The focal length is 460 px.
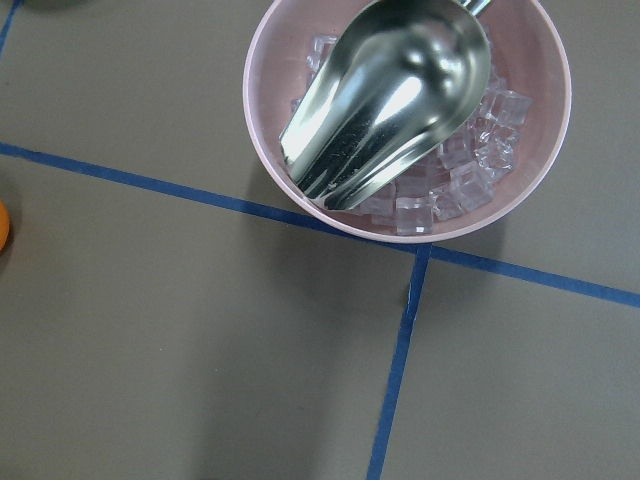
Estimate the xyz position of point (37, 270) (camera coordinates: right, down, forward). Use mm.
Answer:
(-229, 26, 373)

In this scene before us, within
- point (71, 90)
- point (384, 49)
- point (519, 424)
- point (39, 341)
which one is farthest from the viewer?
point (71, 90)

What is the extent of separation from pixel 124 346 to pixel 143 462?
0.285ft

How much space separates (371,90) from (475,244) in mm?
146

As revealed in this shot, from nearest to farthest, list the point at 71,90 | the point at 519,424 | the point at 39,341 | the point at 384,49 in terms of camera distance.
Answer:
the point at 384,49 < the point at 519,424 < the point at 39,341 < the point at 71,90

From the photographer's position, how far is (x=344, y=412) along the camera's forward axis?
344mm

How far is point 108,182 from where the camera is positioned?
0.383m

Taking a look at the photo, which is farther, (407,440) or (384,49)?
(407,440)

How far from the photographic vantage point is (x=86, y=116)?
0.394m

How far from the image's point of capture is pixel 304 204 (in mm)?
270

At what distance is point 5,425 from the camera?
0.353 meters

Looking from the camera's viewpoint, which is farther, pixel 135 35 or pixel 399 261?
pixel 135 35

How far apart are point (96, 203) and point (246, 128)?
0.453ft

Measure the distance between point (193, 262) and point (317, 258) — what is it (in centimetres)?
9.9

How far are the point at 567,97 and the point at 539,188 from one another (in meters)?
0.100

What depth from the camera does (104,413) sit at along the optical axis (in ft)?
1.154

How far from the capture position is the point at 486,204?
0.309 metres

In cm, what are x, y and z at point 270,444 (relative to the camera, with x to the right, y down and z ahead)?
(-3.8, 15.3, 34.3)

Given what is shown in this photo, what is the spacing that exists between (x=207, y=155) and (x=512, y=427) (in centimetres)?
31.6

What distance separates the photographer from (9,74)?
0.405m

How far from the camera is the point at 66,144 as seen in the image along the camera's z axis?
0.390 meters

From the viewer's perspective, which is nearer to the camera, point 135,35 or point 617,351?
point 617,351

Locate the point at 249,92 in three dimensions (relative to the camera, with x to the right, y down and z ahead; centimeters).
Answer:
(-4.6, -9.3, 29.4)
